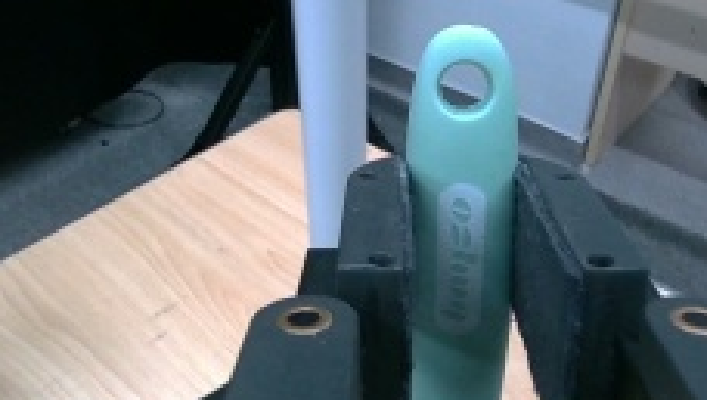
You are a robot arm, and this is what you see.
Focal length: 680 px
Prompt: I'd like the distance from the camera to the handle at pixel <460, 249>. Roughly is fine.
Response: around 0.11 metres

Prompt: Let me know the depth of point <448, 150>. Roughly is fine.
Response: around 0.10 metres

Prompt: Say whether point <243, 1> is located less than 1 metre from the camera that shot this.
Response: no

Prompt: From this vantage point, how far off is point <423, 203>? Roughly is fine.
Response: around 0.10 metres

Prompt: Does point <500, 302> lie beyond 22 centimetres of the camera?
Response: no

